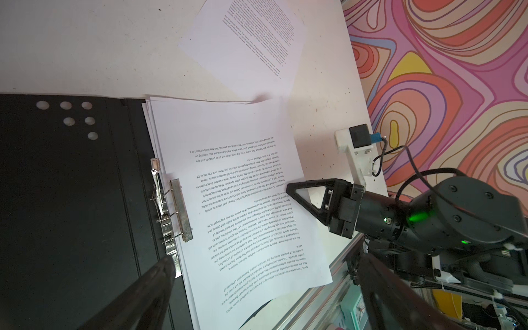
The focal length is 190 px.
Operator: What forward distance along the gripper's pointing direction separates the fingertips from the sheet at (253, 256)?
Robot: Around 0.135 m forward.
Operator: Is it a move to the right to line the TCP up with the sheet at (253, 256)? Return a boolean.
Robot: false
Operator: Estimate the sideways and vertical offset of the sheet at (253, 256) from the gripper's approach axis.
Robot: It's 0.015 m left and 0.163 m down.
